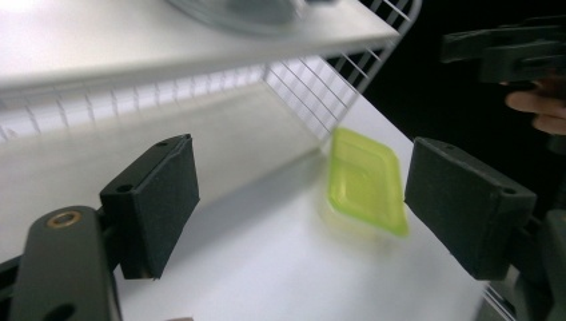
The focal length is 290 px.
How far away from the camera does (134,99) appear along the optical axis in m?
0.36

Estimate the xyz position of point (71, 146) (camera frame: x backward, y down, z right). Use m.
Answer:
(-0.296, -0.014, -0.217)

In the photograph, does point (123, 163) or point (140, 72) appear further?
point (123, 163)

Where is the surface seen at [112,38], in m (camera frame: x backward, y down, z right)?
(-0.143, -0.061, -0.084)

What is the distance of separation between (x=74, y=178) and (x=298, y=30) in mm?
250

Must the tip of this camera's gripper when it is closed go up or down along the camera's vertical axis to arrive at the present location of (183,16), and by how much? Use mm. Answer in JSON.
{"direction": "up", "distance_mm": 95}

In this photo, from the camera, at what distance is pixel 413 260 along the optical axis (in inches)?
15.28

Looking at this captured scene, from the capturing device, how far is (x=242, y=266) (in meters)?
0.30

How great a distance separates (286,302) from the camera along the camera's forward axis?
29.4 centimetres

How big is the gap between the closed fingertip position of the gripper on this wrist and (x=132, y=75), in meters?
0.10

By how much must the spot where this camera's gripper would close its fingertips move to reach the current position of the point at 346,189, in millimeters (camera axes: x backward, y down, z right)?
(-241, 29, 68)

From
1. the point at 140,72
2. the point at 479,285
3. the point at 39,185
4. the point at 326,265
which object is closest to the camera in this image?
the point at 140,72

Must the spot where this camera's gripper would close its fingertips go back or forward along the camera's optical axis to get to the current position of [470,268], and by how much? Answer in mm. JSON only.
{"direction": "back", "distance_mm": 32}

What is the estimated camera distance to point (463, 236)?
0.267 ft

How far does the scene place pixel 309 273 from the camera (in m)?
0.32

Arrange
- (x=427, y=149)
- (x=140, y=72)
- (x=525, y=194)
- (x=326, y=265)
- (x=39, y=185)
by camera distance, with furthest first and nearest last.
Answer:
1. (x=326, y=265)
2. (x=39, y=185)
3. (x=140, y=72)
4. (x=427, y=149)
5. (x=525, y=194)

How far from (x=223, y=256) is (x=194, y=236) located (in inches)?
1.46

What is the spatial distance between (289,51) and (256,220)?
8.00 inches

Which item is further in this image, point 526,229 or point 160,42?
point 160,42

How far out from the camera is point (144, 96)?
37.1cm

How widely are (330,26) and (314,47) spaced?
0.150ft

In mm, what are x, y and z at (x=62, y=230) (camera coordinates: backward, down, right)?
(-62, 15, -48)

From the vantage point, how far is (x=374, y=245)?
38.1cm

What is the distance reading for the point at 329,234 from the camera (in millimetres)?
365

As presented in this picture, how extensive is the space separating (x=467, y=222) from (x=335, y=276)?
0.913 feet

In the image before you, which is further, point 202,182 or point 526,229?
point 202,182

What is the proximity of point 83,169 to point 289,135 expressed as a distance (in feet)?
0.84
